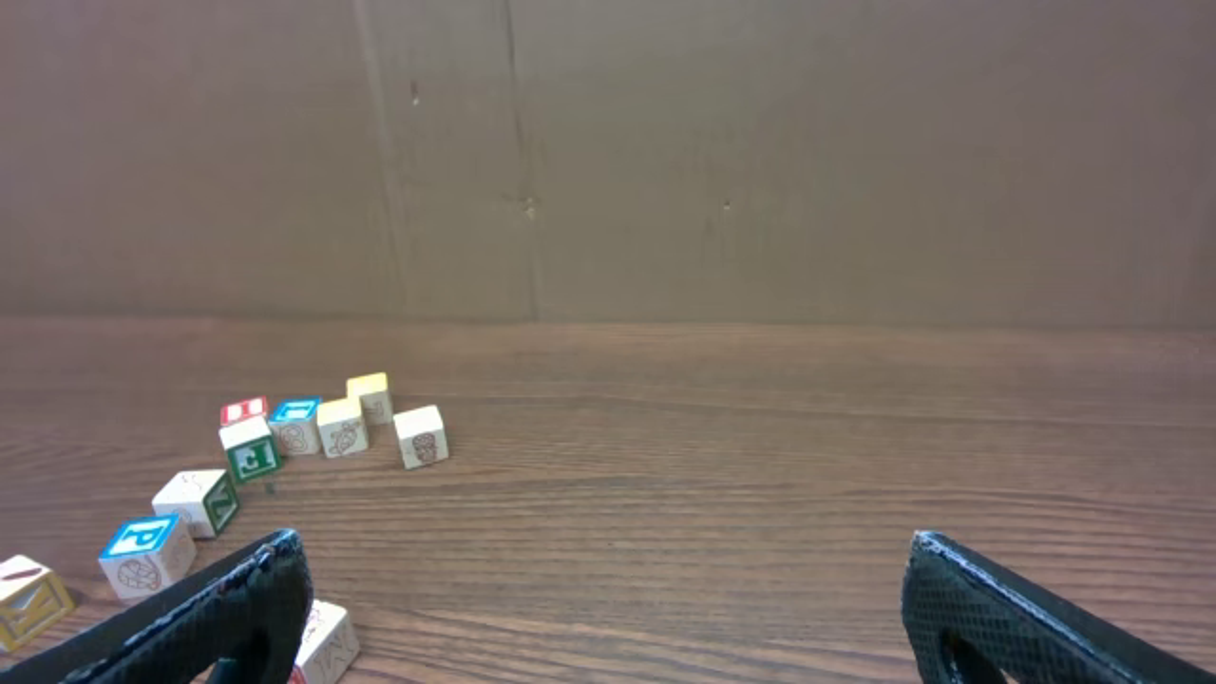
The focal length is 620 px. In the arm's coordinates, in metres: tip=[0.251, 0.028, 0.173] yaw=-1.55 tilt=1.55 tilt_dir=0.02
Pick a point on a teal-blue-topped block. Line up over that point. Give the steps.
Teal-blue-topped block: pixel (145, 551)
Spot straight below the gripper: below the image
Error right in the image ≈ -0.254 m
Error up in the image ≈ 0.172 m
Image right, in the arm's axes = (cos(yaw), sin(yaw)) = (cos(-1.55), sin(-1.55)) = (0.021, -1.000)
Image up, in the arm's axes = (-sin(yaw), cos(yaw)) = (1.000, 0.021)
Move = error right * image right + error up * image up = -0.254 * (0.021, -1.000) + 0.172 * (1.000, 0.021) = (0.167, 0.258) m
Goal = tip + move = (0.251, 0.028) + (0.167, 0.258) = (0.418, 0.286) m
Length of the move = sqrt(0.167^2 + 0.258^2) = 0.307 m
Lined up already (within 0.02 m)? 0.307 >= 0.02, so no
